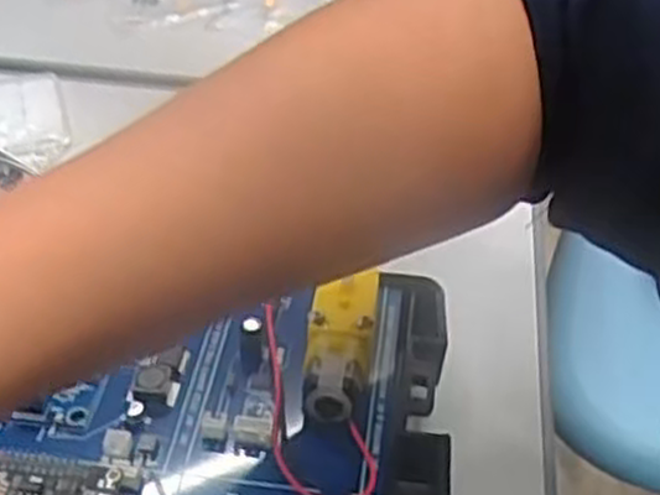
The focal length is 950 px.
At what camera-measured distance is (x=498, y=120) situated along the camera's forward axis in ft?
0.813

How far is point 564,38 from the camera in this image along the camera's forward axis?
253mm

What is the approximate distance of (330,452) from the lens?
0.313 m

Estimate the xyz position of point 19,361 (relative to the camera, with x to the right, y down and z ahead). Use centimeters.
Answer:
(-6.3, 2.3, 19.4)

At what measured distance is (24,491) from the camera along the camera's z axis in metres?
0.287

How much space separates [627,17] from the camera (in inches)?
9.41

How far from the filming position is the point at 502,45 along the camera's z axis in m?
0.250

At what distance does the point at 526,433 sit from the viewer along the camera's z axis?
0.368 metres

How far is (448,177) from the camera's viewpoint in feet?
0.802

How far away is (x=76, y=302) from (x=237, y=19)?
1.390 ft

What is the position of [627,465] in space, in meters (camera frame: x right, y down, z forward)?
(0.223, 0.163, 0.706)

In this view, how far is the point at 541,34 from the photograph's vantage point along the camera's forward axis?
0.256 m

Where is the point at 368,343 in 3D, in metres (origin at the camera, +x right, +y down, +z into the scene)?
(0.014, 0.033, 0.331)
